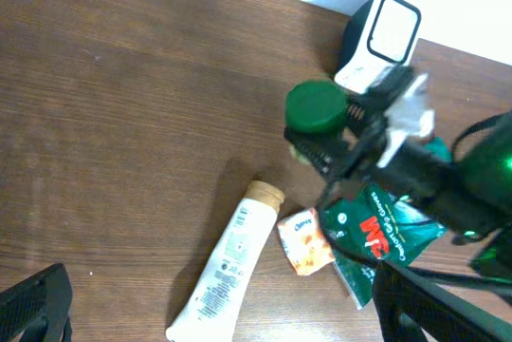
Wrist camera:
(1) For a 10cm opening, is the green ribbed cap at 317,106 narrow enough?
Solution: yep
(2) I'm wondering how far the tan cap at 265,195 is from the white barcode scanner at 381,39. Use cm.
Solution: roughly 28.3cm
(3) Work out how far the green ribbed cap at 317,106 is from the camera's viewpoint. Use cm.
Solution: roughly 33.4cm
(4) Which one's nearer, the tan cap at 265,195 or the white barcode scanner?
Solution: the tan cap
